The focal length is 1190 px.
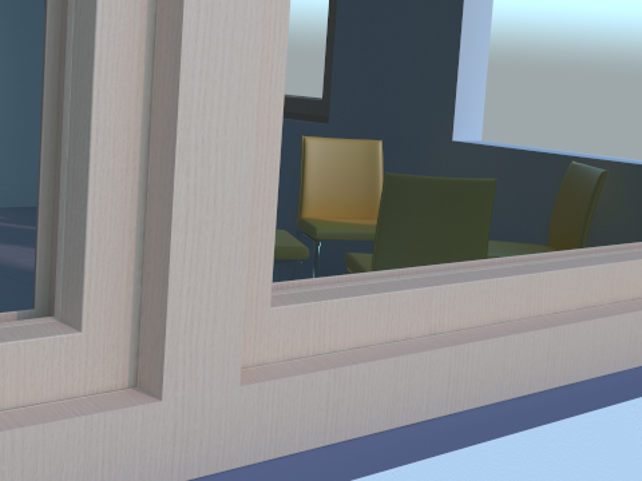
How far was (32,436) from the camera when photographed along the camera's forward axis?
0.75 m

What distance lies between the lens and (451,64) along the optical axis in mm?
5027

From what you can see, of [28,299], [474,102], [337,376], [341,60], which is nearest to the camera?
[337,376]

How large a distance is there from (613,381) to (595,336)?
49 mm

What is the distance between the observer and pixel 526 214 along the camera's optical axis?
4798 mm

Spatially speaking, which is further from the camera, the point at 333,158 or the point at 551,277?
the point at 333,158

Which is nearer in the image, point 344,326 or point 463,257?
point 344,326

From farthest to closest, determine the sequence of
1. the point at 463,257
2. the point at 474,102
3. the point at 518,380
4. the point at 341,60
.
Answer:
1. the point at 341,60
2. the point at 474,102
3. the point at 463,257
4. the point at 518,380

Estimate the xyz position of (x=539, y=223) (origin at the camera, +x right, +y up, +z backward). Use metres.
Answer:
(0.88, 0.07, -4.75)

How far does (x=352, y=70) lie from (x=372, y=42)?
18 cm

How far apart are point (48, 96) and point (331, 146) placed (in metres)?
4.11

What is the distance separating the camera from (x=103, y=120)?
2.57 feet

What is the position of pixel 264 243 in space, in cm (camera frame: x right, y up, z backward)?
(-4, 0, -90)

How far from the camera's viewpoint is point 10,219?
6.70 m

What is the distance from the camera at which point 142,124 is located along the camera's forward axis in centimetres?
80

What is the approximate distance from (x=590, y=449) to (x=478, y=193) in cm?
248

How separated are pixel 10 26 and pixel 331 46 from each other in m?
2.47

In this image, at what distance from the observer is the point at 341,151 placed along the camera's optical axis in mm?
4911

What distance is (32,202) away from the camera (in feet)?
23.9

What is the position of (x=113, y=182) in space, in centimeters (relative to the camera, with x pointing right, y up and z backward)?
(-14, 4, -79)

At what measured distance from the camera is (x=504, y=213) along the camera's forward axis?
487 centimetres

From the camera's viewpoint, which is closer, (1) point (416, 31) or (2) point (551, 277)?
(2) point (551, 277)

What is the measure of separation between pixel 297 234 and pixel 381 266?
4.36 ft
